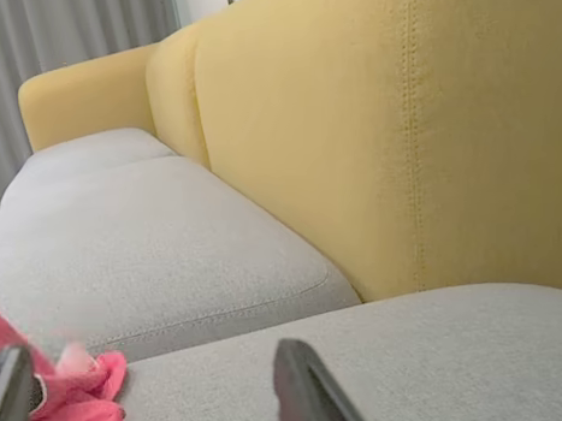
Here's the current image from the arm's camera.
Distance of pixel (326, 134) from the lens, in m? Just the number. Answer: 0.736
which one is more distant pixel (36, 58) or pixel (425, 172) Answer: pixel (36, 58)
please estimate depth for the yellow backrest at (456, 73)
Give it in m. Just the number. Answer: 0.585
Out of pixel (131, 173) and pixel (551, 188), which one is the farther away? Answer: pixel (131, 173)
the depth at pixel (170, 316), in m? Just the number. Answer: 0.603
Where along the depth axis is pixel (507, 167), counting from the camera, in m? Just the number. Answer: 0.612
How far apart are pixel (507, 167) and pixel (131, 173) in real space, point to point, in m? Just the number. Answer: 0.913
